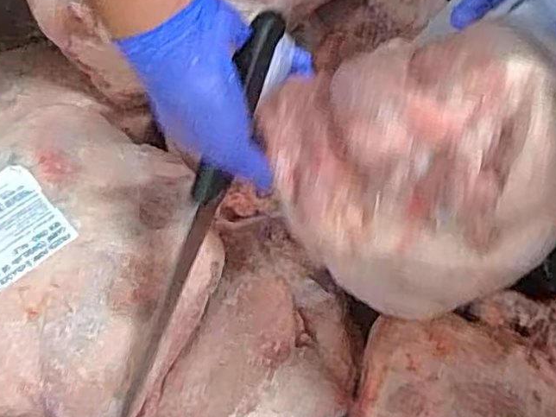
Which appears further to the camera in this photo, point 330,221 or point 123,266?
point 123,266

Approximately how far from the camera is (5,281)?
473 mm

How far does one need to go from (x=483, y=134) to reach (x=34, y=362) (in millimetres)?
348

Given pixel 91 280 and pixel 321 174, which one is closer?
pixel 321 174

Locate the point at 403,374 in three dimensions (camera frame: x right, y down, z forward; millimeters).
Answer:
(104, 137, 550)

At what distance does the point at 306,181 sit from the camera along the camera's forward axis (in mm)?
427

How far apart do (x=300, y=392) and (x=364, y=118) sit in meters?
0.246

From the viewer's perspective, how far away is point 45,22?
0.540 meters

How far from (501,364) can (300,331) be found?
0.169 m

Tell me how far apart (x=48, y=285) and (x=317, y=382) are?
0.756 ft

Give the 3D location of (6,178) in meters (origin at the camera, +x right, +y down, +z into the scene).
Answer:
(-0.221, -0.024, 0.505)

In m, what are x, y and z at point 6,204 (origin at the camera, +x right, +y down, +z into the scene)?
(-0.217, -0.003, 0.496)

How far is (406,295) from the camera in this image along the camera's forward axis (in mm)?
481

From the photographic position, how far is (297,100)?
44.0 cm

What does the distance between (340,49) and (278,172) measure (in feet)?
0.737

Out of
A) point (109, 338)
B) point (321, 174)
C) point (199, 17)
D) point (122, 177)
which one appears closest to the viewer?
point (199, 17)

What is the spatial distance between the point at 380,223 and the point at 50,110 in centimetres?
31.6

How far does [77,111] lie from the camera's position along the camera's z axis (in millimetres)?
568

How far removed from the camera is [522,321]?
1.889 feet

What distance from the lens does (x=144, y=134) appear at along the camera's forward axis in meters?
0.682

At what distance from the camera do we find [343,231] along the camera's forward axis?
1.445 ft

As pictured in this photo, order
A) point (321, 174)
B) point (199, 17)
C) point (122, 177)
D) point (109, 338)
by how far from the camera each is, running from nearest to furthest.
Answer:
point (199, 17)
point (321, 174)
point (109, 338)
point (122, 177)

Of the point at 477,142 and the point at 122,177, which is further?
the point at 122,177
